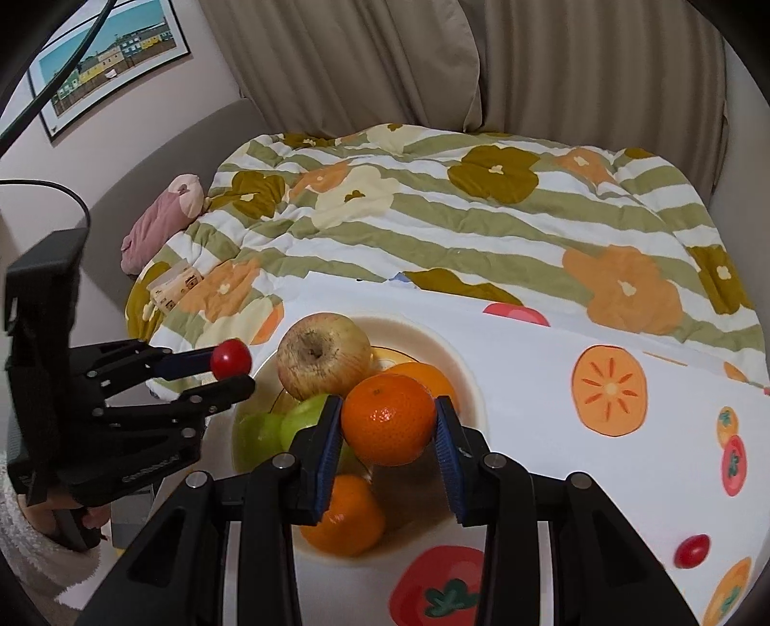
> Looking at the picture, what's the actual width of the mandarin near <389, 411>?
34 mm
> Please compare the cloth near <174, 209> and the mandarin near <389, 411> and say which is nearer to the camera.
The mandarin
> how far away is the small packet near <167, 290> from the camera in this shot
632 mm
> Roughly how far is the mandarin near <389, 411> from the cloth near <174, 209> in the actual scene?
995 mm
